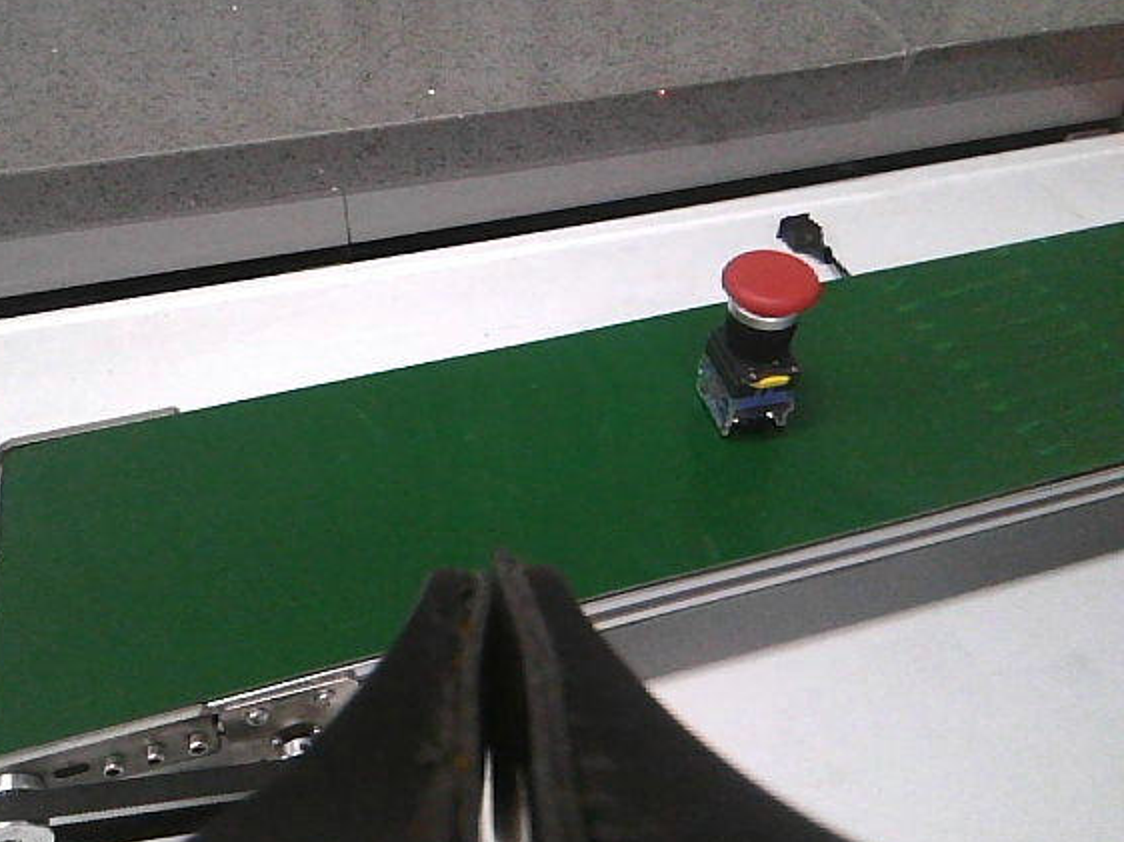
Set the gripper width for the red button @ (x=771, y=283): how wide is it?
3.7 cm

